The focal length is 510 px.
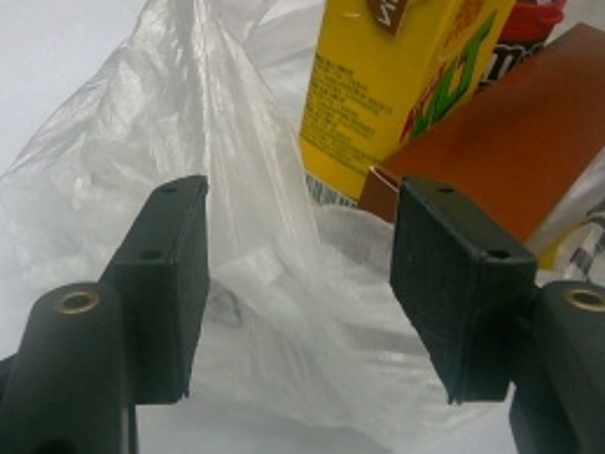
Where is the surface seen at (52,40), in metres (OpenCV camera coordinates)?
(-0.149, -0.111, 0.293)

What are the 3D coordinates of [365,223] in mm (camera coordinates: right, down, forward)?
(18, -1, 149)

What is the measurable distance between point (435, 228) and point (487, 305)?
0.02 m

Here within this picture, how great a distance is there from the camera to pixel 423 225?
96 mm

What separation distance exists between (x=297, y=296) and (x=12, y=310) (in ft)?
0.36

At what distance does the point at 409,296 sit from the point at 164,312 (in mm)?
50

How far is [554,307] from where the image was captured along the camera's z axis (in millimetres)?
72

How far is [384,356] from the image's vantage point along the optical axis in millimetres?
133

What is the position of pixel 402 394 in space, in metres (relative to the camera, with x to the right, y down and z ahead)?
(0.026, 0.044, 0.134)

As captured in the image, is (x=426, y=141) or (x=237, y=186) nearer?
(x=237, y=186)

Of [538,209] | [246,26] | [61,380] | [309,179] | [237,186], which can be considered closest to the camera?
[61,380]

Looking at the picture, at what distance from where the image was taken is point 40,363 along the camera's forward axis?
61 mm

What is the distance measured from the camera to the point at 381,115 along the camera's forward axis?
0.555 ft

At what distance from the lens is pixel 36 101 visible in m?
0.25

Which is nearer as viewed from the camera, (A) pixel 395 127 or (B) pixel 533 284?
(B) pixel 533 284

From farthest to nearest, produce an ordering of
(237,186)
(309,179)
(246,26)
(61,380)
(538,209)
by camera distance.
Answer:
(246,26), (309,179), (538,209), (237,186), (61,380)

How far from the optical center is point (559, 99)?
211 millimetres

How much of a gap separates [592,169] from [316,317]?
0.408ft

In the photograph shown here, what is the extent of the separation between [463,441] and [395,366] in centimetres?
5.3

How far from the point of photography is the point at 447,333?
8.9cm

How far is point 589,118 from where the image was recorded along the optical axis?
8.00 inches

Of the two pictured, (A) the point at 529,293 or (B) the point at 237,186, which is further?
(B) the point at 237,186
